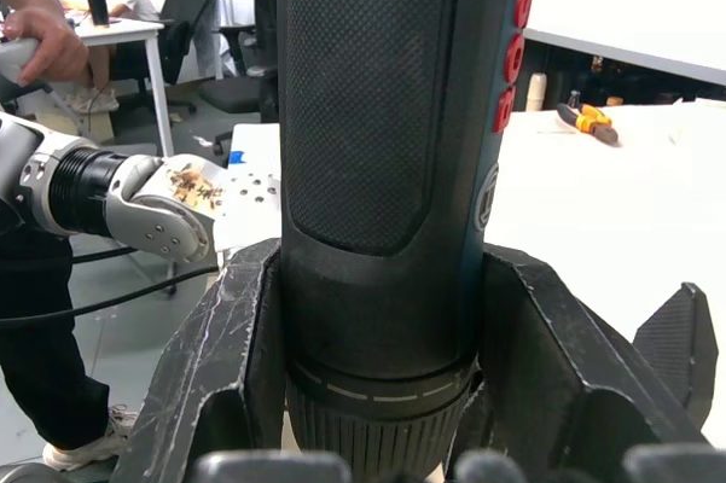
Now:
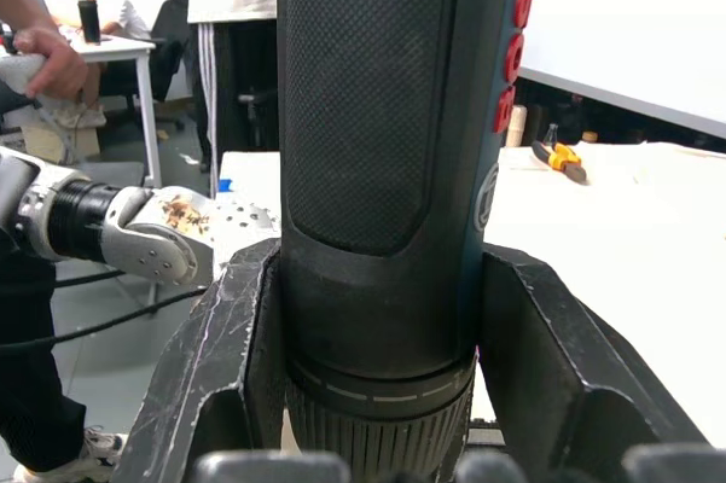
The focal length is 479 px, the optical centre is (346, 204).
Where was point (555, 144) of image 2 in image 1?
[581, 106]
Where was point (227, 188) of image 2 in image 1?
[239, 160]
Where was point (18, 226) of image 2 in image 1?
[19, 197]
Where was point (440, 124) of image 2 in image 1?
on the gripper
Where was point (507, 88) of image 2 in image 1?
on the gripper
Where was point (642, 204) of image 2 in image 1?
[679, 165]
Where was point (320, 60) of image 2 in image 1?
on the gripper
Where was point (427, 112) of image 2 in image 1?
on the gripper
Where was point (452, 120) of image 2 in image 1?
on the gripper
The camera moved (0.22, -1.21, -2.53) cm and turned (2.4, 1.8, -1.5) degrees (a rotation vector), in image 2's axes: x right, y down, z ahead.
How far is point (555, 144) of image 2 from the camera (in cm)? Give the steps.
In image 1: (581, 106)
Lens distortion: small
Corrected for the turn = (581, 106) rotated by (-2.4, -1.8, 1.5) degrees = (563, 134)
Parallax in y = 134 − 144 = -10 px
Pixels from centre = 134 − 204 = -70 px
Depth = (focal length × move down − pixels from centre × move ahead) ÷ parallax = (479 × (-1.21) − (-70) × (-2.53)) ÷ (-10) = (-579.59 − 177.1) ÷ (-10) = -756.69 ÷ (-10) = 75.7 cm
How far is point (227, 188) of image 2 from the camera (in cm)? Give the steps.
In image 1: (239, 160)
Lens distortion: small
Corrected for the turn = (239, 160) rotated by (-2.4, -1.8, 1.5) degrees = (224, 177)
Parallax in y = 177 − 188 = -11 px
Pixels from centre = 177 − 204 = -27 px
Depth = (focal length × move down − pixels from centre × move ahead) ÷ parallax = (479 × (-1.21) − (-27) × (-2.53)) ÷ (-11) = (-579.59 − 68.31) ÷ (-11) = -647.9 ÷ (-11) = 58.9 cm
